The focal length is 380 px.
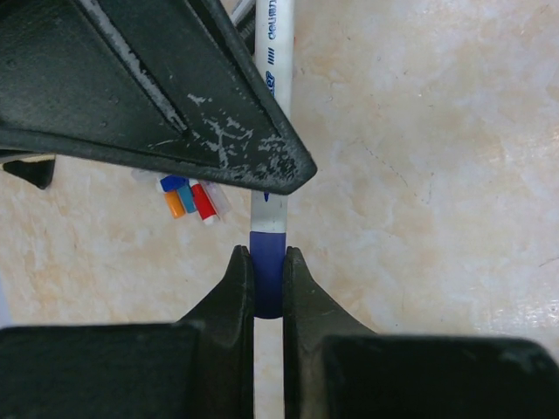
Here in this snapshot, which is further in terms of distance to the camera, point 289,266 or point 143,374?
point 289,266

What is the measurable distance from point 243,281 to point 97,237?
383 mm

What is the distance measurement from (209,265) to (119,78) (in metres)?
0.30

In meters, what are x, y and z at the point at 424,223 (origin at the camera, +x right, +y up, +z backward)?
(0.109, -0.011, -0.284)

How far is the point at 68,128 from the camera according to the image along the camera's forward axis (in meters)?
0.09

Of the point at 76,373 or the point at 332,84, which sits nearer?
the point at 76,373

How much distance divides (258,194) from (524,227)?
221 millimetres

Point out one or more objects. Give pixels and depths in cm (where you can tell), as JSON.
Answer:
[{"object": "tabletop", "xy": [463, 175], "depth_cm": 26.9}, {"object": "stubby blue cap", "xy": [267, 271], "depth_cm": 11.5}, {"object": "white pen", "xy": [272, 78]}]

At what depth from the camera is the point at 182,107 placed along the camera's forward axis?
0.301 ft

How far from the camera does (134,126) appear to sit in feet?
0.29

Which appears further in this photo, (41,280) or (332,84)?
(41,280)

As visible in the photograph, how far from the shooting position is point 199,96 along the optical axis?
0.09 meters

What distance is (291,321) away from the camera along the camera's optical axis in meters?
0.08

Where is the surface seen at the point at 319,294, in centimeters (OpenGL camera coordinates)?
(1.0, -2.2, -9.7)

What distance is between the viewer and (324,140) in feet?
1.01

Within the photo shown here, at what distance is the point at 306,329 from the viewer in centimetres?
7.2

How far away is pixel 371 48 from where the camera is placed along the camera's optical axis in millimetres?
282

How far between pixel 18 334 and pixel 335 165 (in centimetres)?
28.5
